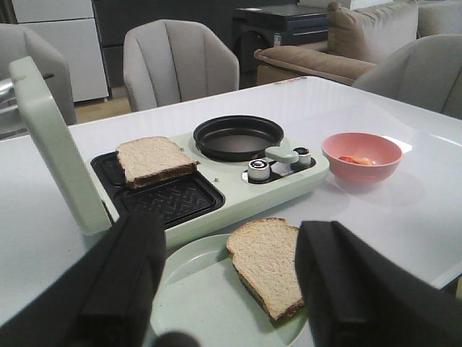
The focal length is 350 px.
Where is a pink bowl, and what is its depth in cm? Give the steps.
Location: (384, 152)
Endpoints: (327, 157), (401, 157)
Size in the image = 401 − 327 = 74 px
Physical size ≈ 12.3 cm
Distance from the camera = focal length × physical size / size in the image = 350 × 12.3 / 74 = 58.2 cm
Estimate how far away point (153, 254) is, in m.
0.10
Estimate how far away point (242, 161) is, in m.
0.58
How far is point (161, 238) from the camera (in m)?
0.11
